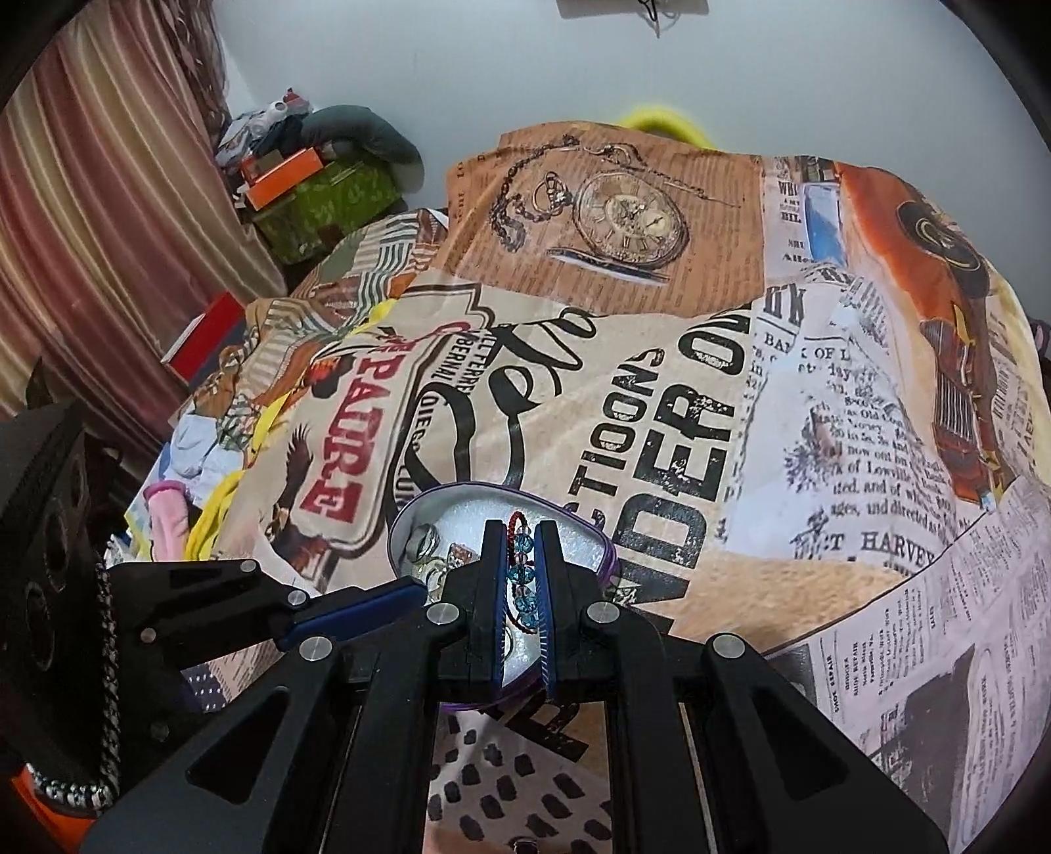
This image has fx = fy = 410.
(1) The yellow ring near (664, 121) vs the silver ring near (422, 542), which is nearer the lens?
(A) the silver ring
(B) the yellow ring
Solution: A
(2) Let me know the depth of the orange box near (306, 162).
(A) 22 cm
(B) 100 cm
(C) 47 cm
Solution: B
